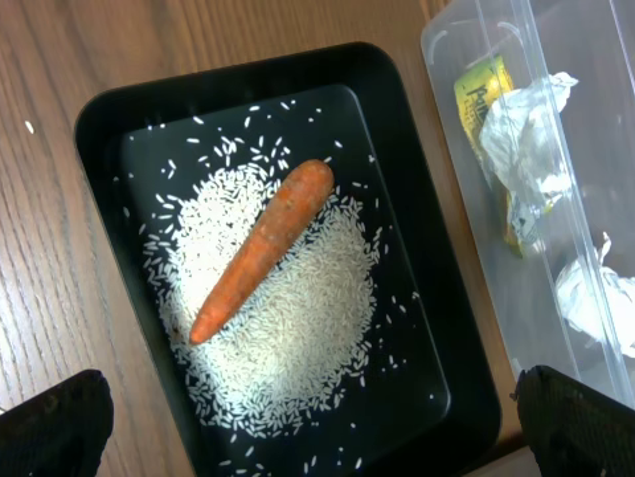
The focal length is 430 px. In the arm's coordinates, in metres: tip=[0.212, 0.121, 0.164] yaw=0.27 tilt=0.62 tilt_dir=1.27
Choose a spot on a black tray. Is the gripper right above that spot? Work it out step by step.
Black tray: at (423, 410)
Going straight down, the gripper lands at: (208, 313)
Error right in the picture ≈ 0.154 m
Error up in the picture ≈ -0.075 m
Picture right, in the arm's axes = (cos(yaw), sin(yaw)) = (cos(0.27), sin(0.27)) = (0.964, 0.267)
Picture up, in the arm's axes = (-sin(yaw), cos(yaw)) = (-0.267, 0.964)
Move = error right * picture right + error up * picture up = 0.154 * (0.964, 0.267) + (-0.075) * (-0.267, 0.964) = (0.168, -0.031) m
New position = tip + move = (0.212, 0.121) + (0.168, -0.031) = (0.380, 0.090) m
Length of the move = sqrt(0.168^2 + (-0.031)^2) = 0.171 m
Lined up (within 0.02 m)? 0.171 >= 0.02, so no
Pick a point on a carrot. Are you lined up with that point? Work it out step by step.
Carrot: at (303, 192)
Going straight down, the gripper lands at: (208, 313)
Error right in the picture ≈ 0.052 m
Error up in the picture ≈ 0.070 m
Picture right, in the arm's axes = (cos(yaw), sin(yaw)) = (cos(0.27), sin(0.27)) = (0.964, 0.267)
Picture up, in the arm's axes = (-sin(yaw), cos(yaw)) = (-0.267, 0.964)
Move = error right * picture right + error up * picture up = 0.052 * (0.964, 0.267) + 0.070 * (-0.267, 0.964) = (0.031, 0.081) m
New position = tip + move = (0.212, 0.121) + (0.031, 0.081) = (0.243, 0.202) m
Length of the move = sqrt(0.031^2 + 0.081^2) = 0.087 m
Lined up (within 0.02 m)? 0.087 >= 0.02, so no
